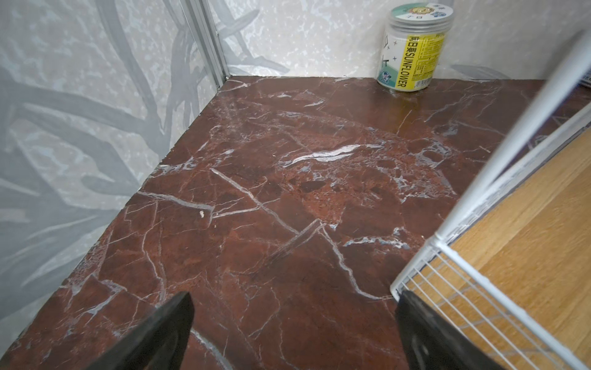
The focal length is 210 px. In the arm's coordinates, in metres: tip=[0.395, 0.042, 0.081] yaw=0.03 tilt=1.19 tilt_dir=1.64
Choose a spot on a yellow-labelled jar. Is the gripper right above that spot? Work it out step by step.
Yellow-labelled jar: at (419, 22)
Where the gripper would land: (303, 329)
Error right in the image ≈ 0.161 m
Error up in the image ≈ 0.289 m
Image right, in the arm's axes = (cos(yaw), sin(yaw)) = (cos(0.03), sin(0.03)) = (1.000, 0.030)
Image up, in the arm's axes = (-sin(yaw), cos(yaw)) = (-0.030, 1.000)
Move = error right × image right + error up × image up = 0.161 × (1.000, 0.030) + 0.289 × (-0.030, 1.000) = (0.152, 0.294) m
Target = tip + move = (0.395, 0.042) + (0.152, 0.294) = (0.547, 0.336) m
Distance to move = √(0.152² + 0.294²) = 0.331 m
Lined up (within 0.02 m)? 0.331 ≥ 0.02, so no
